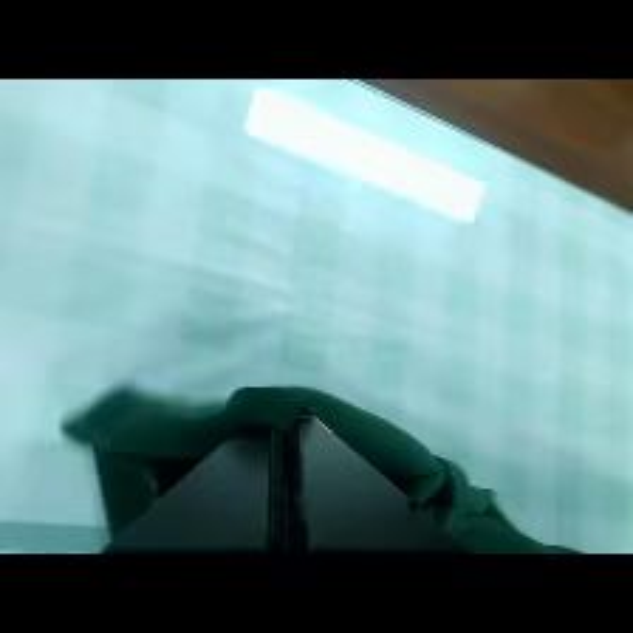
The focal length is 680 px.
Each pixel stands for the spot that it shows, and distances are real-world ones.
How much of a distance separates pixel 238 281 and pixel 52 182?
0.455 ft

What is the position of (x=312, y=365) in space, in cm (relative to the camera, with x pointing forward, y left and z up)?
(50.0, -1.3, -2.8)

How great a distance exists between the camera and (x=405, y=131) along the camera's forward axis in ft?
1.971

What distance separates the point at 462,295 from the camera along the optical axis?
594 mm

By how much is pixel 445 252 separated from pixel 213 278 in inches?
8.90

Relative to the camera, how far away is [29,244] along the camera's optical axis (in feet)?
1.357

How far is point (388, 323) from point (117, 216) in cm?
22.7

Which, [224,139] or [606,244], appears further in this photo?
[606,244]

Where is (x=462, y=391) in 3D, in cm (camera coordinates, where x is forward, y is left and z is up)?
(57.2, -14.0, -5.4)

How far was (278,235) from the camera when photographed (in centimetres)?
50.9

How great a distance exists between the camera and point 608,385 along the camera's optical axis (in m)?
0.678

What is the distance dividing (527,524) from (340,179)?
33.4 cm

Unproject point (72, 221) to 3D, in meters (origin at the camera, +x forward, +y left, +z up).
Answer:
(0.430, 0.141, 0.067)

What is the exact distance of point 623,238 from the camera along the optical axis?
0.734 m

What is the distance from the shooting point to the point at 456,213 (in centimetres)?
61.3

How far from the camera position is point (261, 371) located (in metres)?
0.478

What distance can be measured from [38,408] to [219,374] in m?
0.118

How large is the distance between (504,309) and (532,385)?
0.244ft

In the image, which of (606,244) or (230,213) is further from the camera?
(606,244)

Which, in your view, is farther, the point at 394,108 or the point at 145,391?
the point at 394,108

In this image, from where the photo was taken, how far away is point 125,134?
463mm
